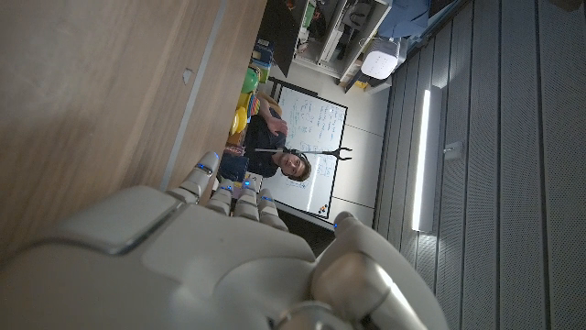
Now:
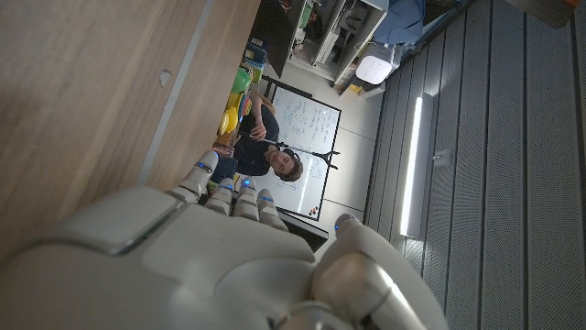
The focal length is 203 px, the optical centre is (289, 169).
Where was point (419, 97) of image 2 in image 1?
[427, 90]
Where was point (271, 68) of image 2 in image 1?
[277, 68]
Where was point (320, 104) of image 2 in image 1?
[326, 103]
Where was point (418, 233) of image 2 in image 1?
[431, 228]
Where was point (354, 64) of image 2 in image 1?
[359, 60]
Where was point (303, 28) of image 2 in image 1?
[307, 27]
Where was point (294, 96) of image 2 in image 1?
[300, 95]
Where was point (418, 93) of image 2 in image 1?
[426, 86]
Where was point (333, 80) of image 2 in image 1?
[338, 77]
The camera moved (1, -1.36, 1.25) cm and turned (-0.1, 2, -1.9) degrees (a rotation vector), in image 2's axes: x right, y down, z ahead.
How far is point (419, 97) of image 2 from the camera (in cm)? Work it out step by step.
Same point in image 1: (427, 90)
Lens distortion: small
With the camera's turn undone = (427, 90) rotated by (0.1, -2, 1.9) degrees = (419, 96)
Parallax in y = 96 - 97 = -1 px, too small to triangulate
Depth ≈ 190.9 cm
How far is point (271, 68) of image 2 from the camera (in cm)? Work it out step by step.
Same point in image 1: (277, 68)
Lens distortion: small, but non-square pixels can throw off triangulation
Depth ≈ 247.8 cm
